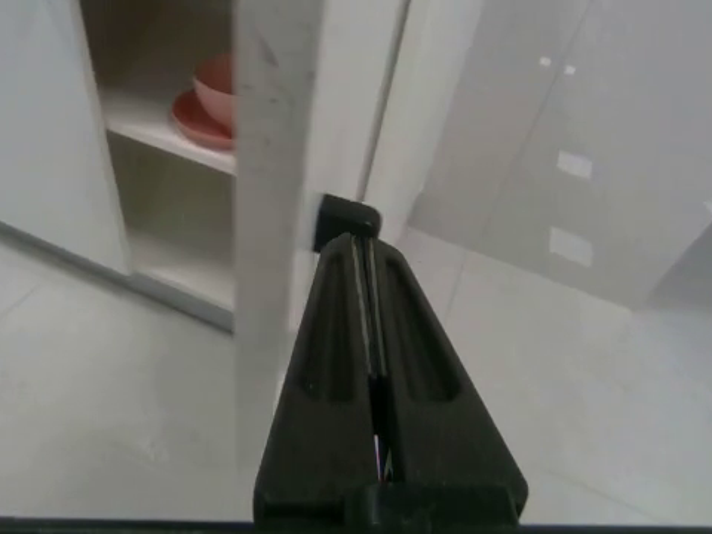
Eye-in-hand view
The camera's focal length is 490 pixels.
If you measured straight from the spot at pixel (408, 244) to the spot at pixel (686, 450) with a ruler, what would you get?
approximately 723 millimetres
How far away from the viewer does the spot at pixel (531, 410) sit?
approximately 986 millimetres
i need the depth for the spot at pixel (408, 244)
approximately 1293 millimetres
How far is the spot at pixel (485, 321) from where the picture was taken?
approximately 1144 millimetres
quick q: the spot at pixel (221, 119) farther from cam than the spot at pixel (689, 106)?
no
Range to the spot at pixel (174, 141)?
approximately 678 millimetres
